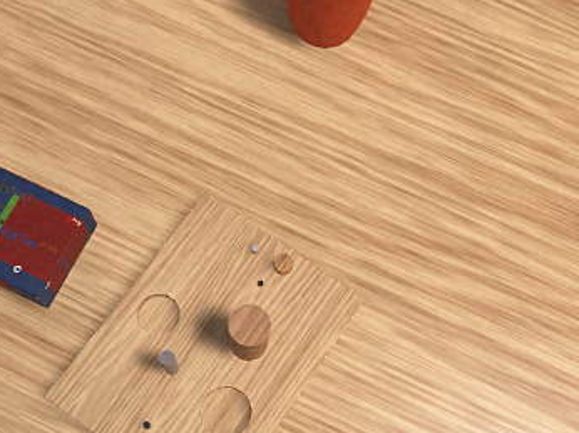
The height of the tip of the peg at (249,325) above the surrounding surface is 2.0 inches.
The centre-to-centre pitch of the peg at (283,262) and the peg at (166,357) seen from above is 4.0 inches.
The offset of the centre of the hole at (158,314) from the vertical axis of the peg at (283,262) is 3.5 inches.
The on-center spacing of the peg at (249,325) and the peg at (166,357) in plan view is 2.1 inches.
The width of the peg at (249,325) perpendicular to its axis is 1.0 inches.
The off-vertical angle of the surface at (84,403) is 90 degrees.
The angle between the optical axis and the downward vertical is 21 degrees.
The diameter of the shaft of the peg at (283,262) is 0.5 inches.
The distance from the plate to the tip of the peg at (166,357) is 1.6 inches.
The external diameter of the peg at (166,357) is 0.4 inches.
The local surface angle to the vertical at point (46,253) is 90 degrees.
